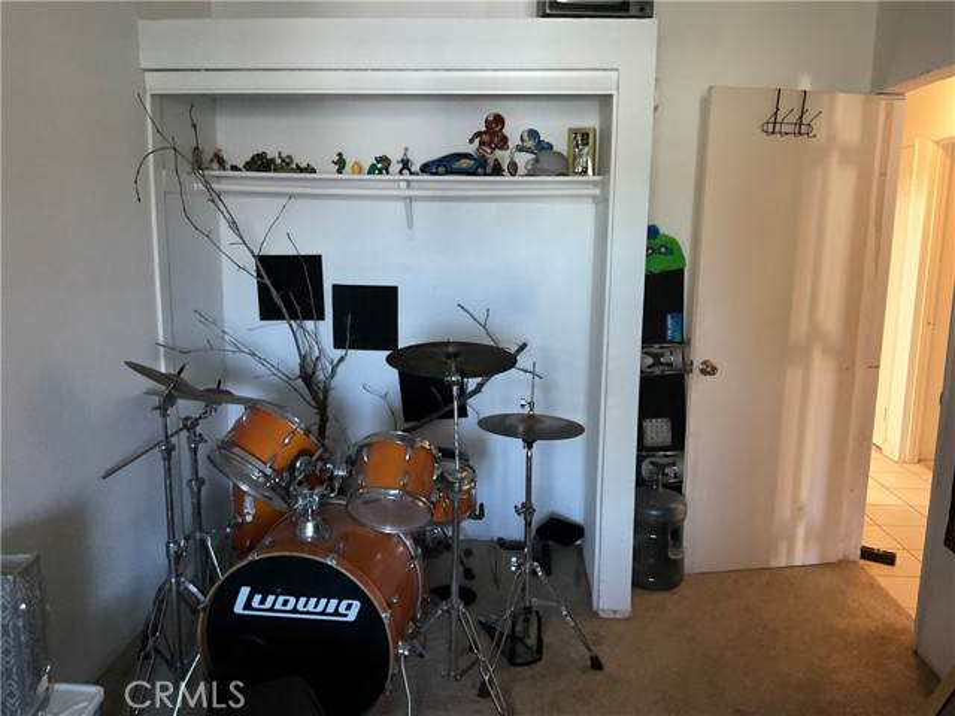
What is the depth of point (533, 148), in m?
3.30
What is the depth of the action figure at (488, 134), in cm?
337.3
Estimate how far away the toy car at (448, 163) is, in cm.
336.4
